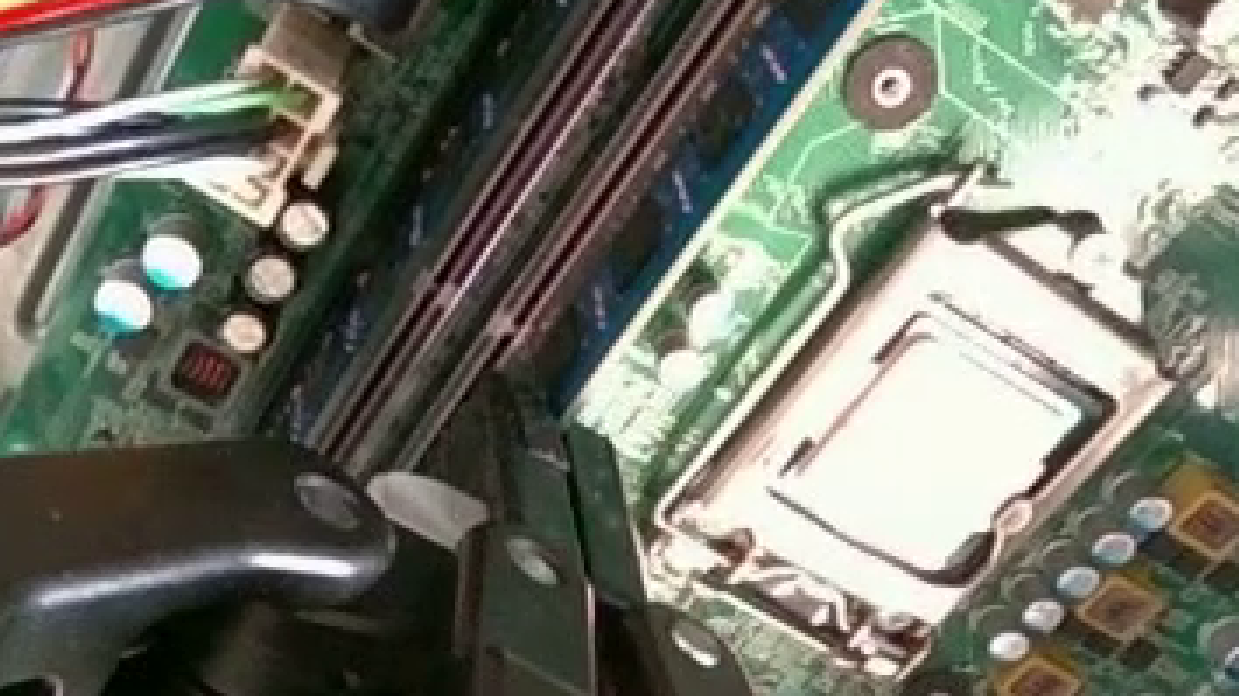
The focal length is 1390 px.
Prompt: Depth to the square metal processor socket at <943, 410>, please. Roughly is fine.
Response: 20 cm

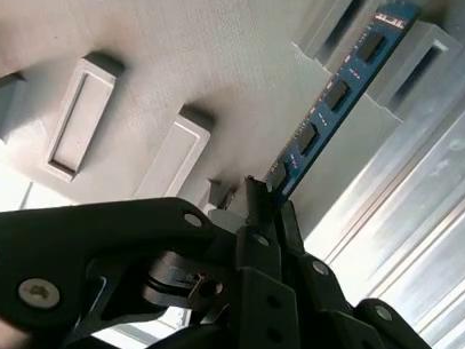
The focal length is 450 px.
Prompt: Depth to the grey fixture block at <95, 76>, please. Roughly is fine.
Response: 19 cm

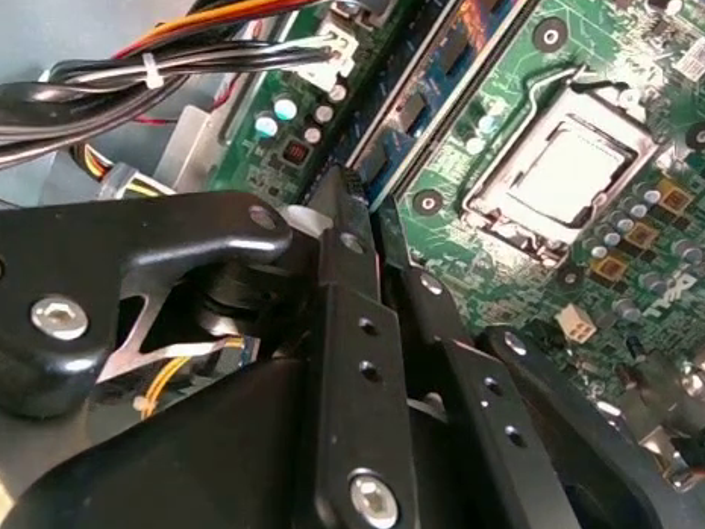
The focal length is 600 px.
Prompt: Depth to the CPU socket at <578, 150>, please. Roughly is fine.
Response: 22 cm

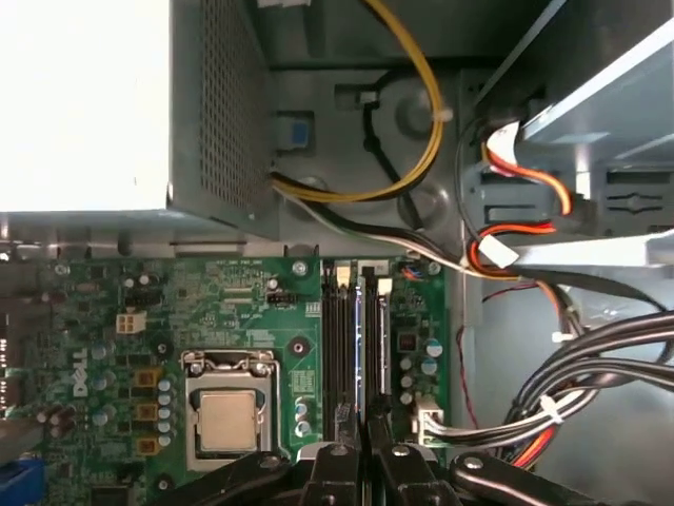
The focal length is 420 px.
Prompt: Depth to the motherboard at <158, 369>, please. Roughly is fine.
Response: 23 cm

